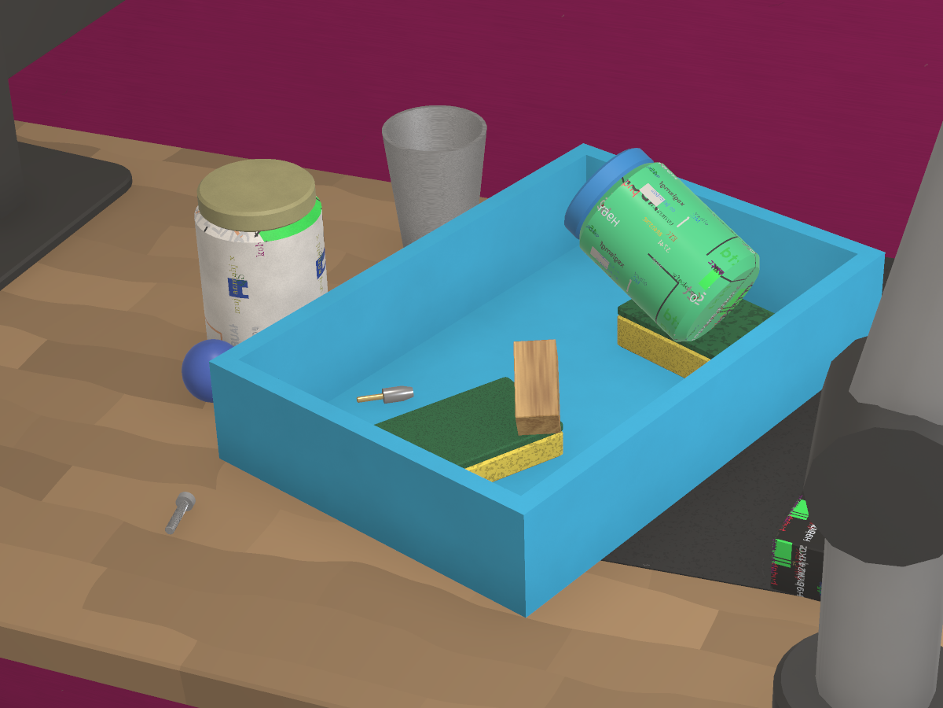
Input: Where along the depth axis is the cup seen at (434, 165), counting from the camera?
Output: The range from the camera to the cup seen at (434, 165) is 1.64 m.
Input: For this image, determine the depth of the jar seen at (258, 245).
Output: The jar seen at (258, 245) sits 1.50 m from the camera.
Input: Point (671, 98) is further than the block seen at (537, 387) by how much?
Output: The range offset of point (671, 98) beyond the block seen at (537, 387) is 0.49 m.
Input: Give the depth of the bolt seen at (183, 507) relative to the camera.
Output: The camera's distance to the bolt seen at (183, 507) comes out to 1.43 m.
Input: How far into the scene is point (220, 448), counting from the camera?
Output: Judging by eye, point (220, 448) is 1.48 m from the camera.
